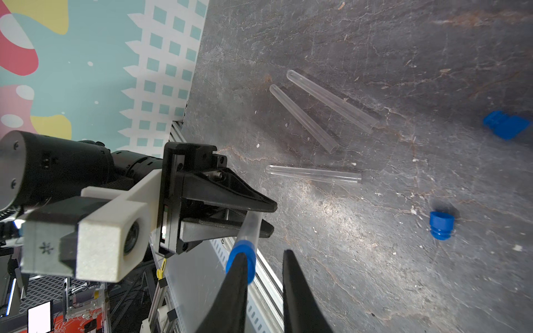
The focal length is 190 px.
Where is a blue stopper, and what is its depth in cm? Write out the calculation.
Pixel: (441, 220)
Opposite edges: (439, 239), (442, 212)
Size in the image = sqrt((442 - 439)^2 + (239 - 212)^2) = 27 px
Actual size: about 2.3 cm
Distance = focal length * actual size / size in the image = 190 * 2.3 / 27 = 16.2 cm
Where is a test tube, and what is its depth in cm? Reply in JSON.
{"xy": [347, 110], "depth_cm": 23.2}
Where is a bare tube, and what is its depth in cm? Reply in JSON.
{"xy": [336, 177], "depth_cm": 24.3}
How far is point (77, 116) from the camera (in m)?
0.499
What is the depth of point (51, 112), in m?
0.466
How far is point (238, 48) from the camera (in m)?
0.390
